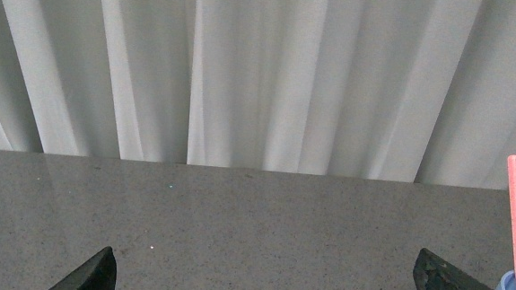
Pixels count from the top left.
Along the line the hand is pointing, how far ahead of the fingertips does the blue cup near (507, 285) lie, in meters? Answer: 0.156 meters
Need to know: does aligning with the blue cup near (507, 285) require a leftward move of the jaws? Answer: No
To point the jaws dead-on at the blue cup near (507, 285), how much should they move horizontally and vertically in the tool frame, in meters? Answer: 0.245 meters to the right and 0.171 meters down
